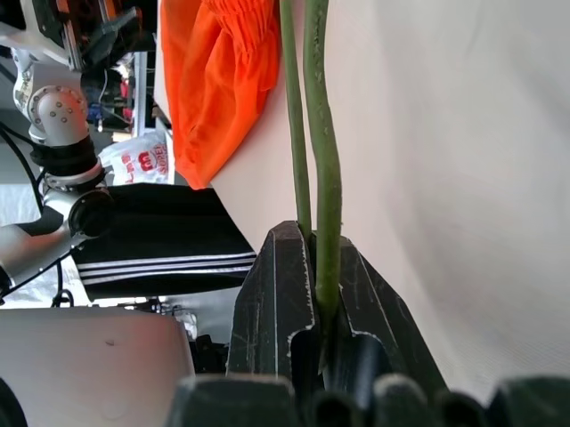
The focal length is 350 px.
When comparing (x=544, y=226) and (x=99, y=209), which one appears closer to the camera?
(x=544, y=226)

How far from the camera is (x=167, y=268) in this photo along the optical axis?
79.9cm

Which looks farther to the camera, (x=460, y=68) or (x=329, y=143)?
(x=460, y=68)

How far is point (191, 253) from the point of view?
0.81 meters

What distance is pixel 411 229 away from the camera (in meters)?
0.13

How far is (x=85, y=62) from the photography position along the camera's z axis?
10.60 inches

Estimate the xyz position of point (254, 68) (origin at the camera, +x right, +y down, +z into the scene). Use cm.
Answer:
(-1.6, -9.1, 22.2)

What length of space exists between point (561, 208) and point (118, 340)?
0.30m

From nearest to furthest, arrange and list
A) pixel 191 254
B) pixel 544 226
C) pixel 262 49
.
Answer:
1. pixel 544 226
2. pixel 262 49
3. pixel 191 254

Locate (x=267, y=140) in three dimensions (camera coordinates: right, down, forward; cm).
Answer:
(-0.8, -5.0, 24.0)

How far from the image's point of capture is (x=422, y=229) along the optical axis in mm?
122

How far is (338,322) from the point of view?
6.2 cm

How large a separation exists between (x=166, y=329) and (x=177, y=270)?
0.51 m

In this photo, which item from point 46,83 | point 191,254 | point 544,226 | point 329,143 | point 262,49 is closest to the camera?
point 329,143

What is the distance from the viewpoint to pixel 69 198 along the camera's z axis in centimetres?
40.3

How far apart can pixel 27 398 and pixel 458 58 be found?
0.32 meters

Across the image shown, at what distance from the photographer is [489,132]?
10.0 cm

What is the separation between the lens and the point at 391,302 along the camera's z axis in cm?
6.4

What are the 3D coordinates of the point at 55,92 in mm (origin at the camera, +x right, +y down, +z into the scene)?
(-215, -116, 332)

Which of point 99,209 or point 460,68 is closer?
point 460,68

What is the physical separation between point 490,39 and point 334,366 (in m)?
0.10
